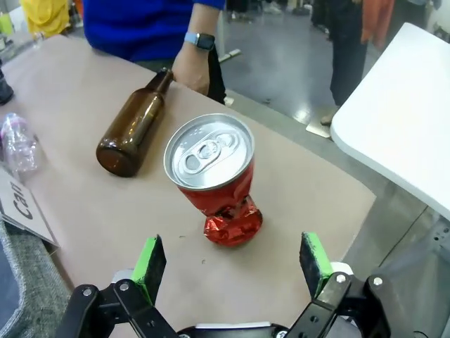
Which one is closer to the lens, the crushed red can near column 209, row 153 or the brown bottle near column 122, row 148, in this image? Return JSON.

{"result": "crushed red can"}

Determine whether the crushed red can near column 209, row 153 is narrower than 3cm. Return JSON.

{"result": false}

